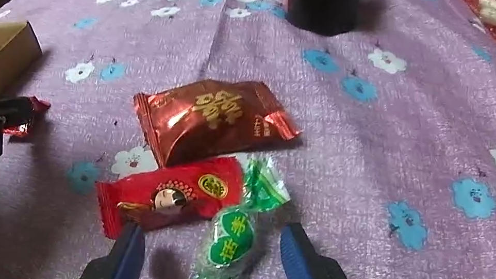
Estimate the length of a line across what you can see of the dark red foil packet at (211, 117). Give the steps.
Actual size ≈ 7.3 cm
Edge pixels: (143, 131), (281, 104)
Size in the image = √((281 - 143)² + (131 - 104)²) = 141 px
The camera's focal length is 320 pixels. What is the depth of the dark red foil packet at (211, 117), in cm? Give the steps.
Distance = focal length × actual size / size in the image = 320 × 7.3 / 141 = 16.6 cm
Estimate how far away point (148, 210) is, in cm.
12.9
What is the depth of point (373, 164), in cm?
14.3
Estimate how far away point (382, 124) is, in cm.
15.8
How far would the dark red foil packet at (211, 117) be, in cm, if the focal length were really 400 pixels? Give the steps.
Distance = focal length × actual size / size in the image = 400 × 7.3 / 141 = 20.7 cm
